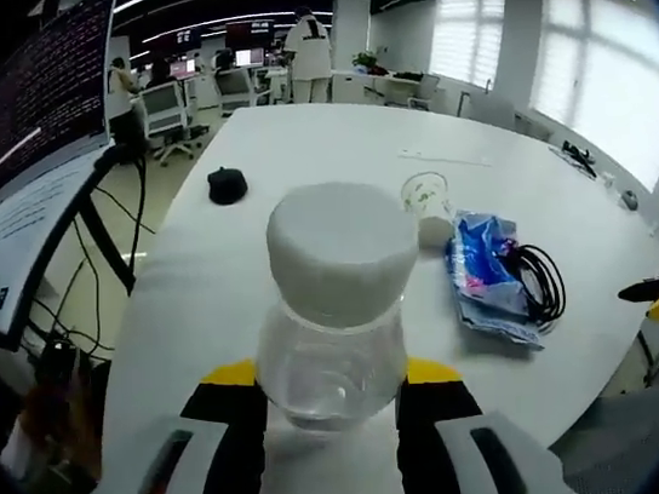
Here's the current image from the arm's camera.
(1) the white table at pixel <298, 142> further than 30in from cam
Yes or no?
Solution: No
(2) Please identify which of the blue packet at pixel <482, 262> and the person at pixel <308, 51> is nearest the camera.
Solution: blue packet
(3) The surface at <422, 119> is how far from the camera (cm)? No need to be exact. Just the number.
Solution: 86
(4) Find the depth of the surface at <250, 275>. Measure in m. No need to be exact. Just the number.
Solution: 0.27
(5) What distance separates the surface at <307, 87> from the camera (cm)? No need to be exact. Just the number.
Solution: 245
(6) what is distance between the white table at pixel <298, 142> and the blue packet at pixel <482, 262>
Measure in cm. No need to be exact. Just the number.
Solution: 48
